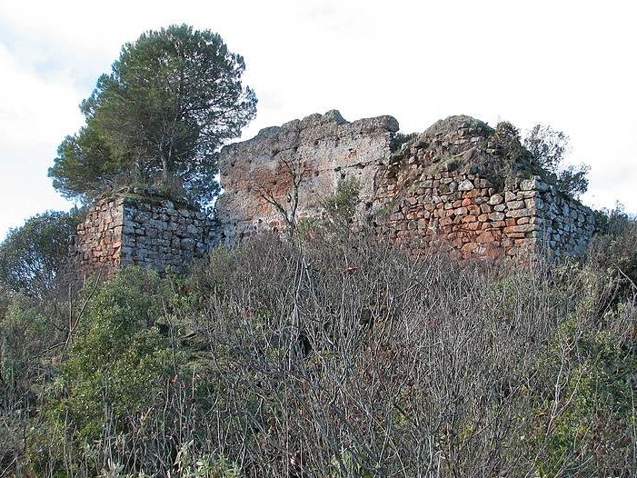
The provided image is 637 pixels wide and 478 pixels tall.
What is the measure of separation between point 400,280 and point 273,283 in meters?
1.37

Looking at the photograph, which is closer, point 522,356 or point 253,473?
point 253,473

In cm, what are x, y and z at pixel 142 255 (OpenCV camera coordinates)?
(-311, 30, 961)

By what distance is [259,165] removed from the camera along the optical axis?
11260mm

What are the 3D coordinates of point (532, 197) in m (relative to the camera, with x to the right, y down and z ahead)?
(2.80, -0.54, 7.07)

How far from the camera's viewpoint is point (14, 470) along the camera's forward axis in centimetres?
345

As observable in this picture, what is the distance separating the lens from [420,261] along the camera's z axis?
5.84 meters

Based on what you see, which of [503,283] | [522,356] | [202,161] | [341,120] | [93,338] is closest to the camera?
[522,356]

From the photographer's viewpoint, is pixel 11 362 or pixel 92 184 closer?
pixel 11 362

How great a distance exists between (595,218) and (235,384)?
24.3 ft

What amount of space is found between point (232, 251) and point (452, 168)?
373 centimetres

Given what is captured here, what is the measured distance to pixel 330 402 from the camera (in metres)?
2.20

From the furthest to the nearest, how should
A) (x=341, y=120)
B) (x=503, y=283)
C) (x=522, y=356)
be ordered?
(x=341, y=120)
(x=503, y=283)
(x=522, y=356)

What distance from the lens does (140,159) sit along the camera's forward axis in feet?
44.4

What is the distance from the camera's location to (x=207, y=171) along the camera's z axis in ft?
49.8

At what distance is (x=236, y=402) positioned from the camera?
2850mm

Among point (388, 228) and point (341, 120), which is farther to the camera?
point (341, 120)

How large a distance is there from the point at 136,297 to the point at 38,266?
843 cm

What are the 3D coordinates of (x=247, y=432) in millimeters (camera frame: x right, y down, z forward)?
(-381, 1038, 2934)

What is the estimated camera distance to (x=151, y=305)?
17.2 feet

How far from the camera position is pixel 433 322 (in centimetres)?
326

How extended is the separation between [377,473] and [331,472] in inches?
10.9

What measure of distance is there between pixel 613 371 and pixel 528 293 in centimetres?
79
